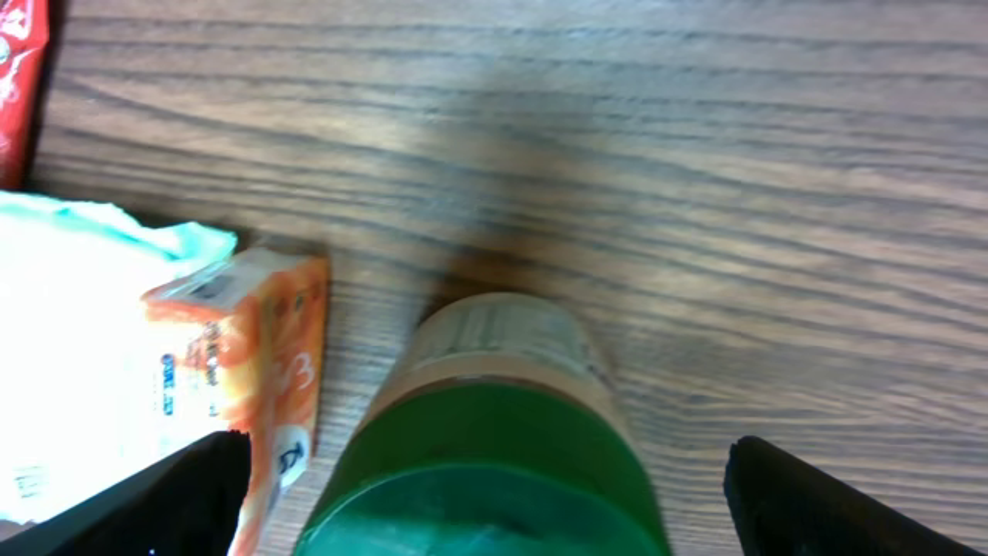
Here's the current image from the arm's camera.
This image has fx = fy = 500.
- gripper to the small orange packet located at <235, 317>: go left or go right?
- Hmm, left.
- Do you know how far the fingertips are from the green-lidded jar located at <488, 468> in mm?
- roughly 23 millimeters
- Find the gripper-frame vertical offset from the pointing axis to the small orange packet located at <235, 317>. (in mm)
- Move 19 millimeters up.
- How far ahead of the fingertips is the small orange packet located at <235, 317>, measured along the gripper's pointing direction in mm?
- 21 millimeters or so.
